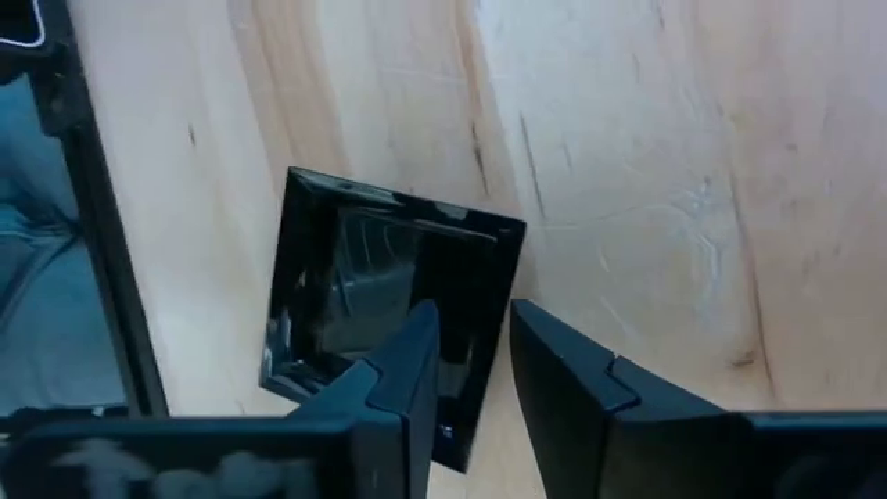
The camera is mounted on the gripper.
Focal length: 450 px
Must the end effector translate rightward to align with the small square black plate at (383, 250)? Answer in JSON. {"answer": false}
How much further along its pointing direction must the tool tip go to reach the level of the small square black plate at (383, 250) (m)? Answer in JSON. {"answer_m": 0.019}
